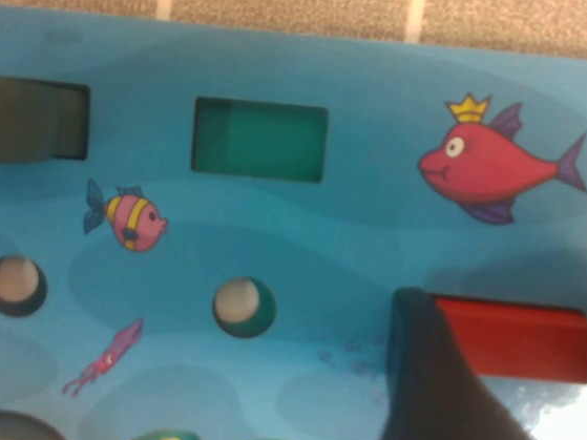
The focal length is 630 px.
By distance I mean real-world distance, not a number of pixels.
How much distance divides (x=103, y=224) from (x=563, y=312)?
90 mm

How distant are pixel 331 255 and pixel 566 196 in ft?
0.148

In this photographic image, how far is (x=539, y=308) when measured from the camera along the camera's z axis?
124 mm

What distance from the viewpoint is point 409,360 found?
88 millimetres

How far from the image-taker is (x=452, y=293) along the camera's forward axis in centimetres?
12.5

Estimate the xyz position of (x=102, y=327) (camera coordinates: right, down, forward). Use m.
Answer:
(-0.038, 0.022, 0.127)

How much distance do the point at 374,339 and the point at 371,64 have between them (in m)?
0.054

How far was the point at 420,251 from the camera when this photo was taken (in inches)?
4.86

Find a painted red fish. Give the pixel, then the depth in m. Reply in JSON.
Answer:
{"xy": [494, 162], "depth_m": 0.121}

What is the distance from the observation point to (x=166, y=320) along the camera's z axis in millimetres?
127

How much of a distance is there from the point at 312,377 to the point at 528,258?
0.157 ft

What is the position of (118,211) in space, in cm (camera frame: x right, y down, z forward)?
(-3.4, -0.2, 12.4)

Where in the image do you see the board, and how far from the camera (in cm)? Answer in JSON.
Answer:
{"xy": [264, 242], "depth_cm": 12.4}

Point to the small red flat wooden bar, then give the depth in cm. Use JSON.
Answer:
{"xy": [515, 338], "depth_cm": 11.8}

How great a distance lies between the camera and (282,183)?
0.122 metres

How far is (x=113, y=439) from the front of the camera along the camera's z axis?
13.1 centimetres

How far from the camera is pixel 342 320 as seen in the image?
126 millimetres
